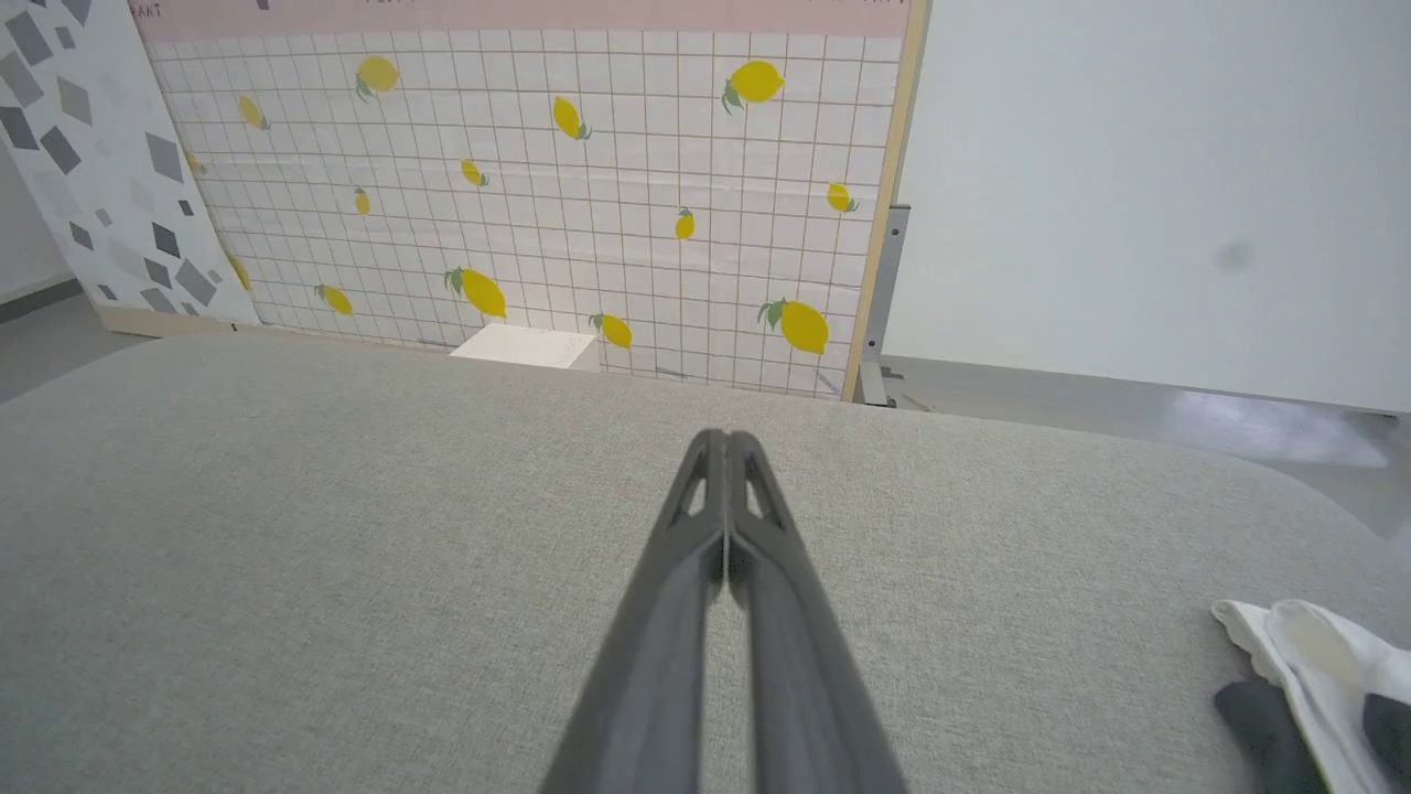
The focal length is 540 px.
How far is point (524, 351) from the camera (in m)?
0.949
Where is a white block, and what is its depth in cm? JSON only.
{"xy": [502, 343], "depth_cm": 98.7}
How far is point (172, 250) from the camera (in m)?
1.122
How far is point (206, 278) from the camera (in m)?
1.145
